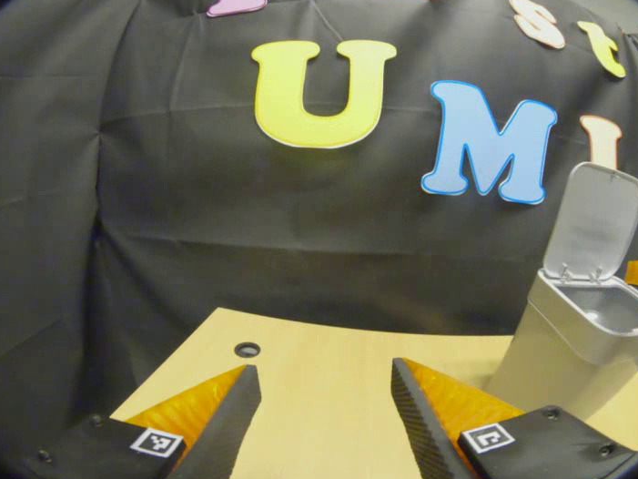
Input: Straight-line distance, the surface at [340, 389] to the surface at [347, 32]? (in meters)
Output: 0.921 m.
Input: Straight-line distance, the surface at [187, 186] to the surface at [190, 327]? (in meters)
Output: 0.494 m.
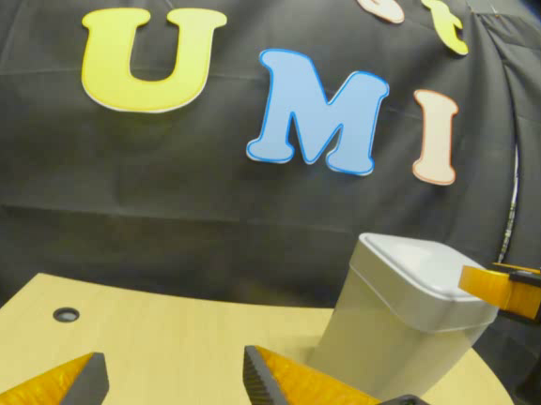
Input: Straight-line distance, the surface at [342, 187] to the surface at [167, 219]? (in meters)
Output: 0.469 m.
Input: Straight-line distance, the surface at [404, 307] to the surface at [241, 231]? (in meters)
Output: 0.500 m.
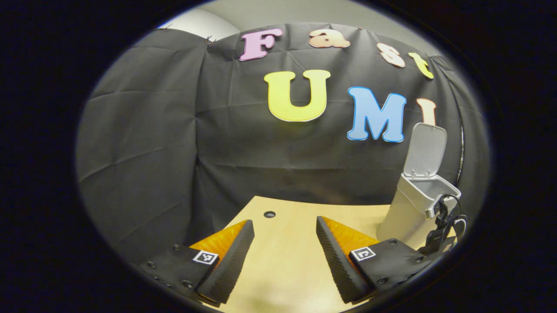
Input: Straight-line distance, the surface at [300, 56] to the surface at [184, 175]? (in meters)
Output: 1.120 m.
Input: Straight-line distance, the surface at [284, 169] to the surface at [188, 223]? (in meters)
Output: 0.855 m.
